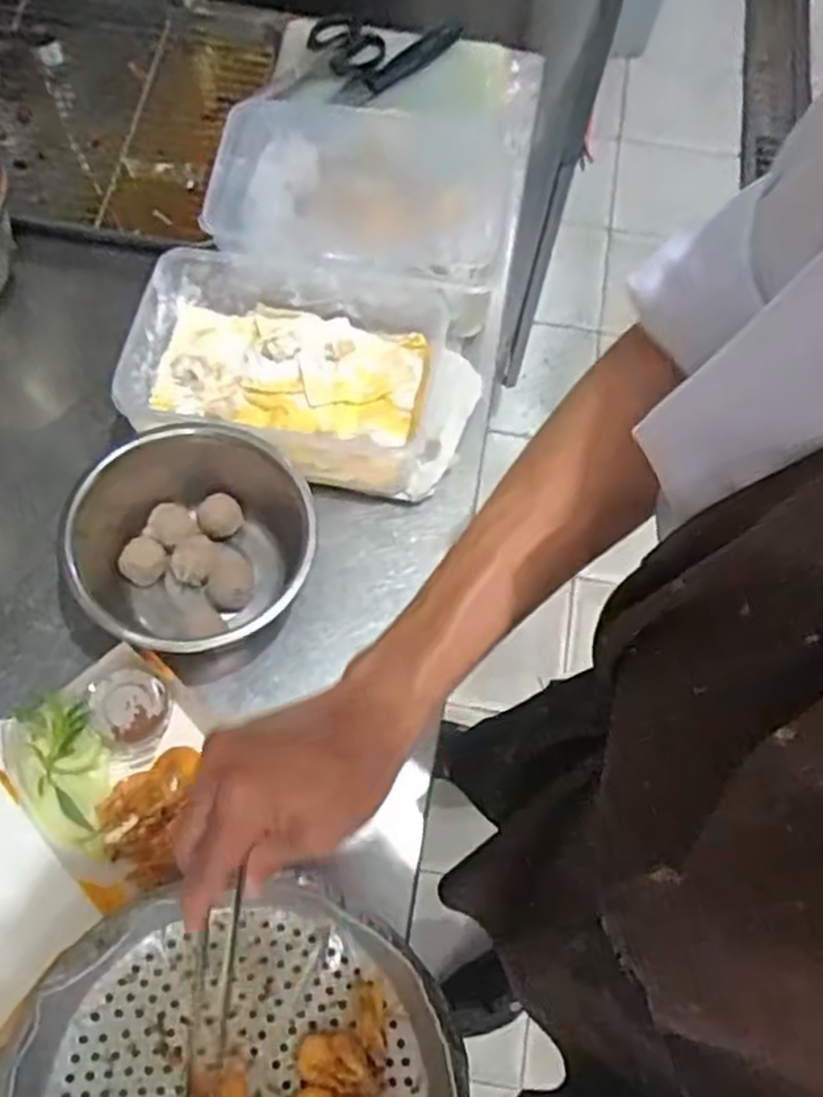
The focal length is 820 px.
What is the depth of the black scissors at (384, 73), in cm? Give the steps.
Edges: (310, 30), (457, 42)
Physical span parallel to the image plane ≈ 15.0 cm
Span in the image = sqrt((457 - 310)^2 + (42 - 30)^2) = 147 px
Distance from the camera = focal length * physical span / span in the image = 820 * 15.0 / 147 = 83.7 cm
